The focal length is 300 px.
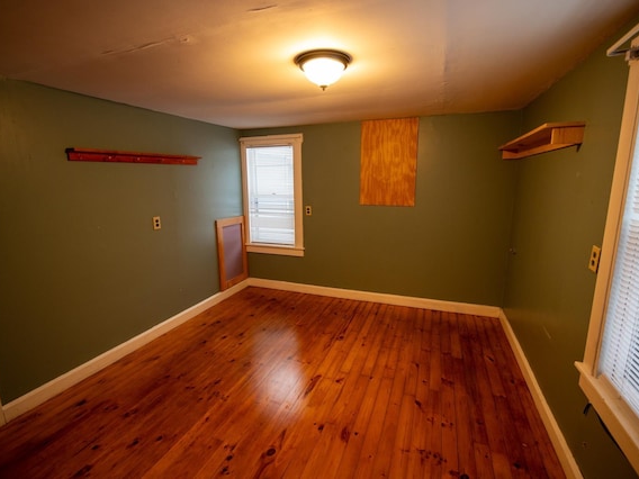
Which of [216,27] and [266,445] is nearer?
[216,27]

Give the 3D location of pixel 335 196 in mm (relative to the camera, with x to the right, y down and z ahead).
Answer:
(215, -573, 4013)

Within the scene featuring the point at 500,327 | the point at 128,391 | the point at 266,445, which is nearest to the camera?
the point at 266,445

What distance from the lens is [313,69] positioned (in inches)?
68.8

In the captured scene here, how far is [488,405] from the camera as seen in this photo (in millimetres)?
2215

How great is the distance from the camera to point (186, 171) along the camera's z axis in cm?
337

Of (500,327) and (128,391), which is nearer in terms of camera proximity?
(128,391)

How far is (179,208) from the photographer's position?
10.9 feet

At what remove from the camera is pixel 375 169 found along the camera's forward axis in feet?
12.4

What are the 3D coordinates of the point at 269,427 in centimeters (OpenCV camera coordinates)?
(-33, 125, 200)

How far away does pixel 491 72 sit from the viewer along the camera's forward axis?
203cm

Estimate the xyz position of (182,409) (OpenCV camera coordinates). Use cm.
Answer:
(-99, 123, 217)

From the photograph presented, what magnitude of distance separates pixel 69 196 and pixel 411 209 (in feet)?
11.0

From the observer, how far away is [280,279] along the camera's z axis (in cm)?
453

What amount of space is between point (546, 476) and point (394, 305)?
233 cm

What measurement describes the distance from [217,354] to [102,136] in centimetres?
217

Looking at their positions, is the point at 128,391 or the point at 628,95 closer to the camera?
the point at 628,95

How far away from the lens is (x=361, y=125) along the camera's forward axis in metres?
3.74

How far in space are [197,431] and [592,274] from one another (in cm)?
247

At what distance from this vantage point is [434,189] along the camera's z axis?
3581mm

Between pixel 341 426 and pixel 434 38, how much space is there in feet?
7.69

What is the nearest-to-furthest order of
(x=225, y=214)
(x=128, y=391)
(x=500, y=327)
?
1. (x=128, y=391)
2. (x=500, y=327)
3. (x=225, y=214)

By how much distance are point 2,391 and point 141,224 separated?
1.54 meters
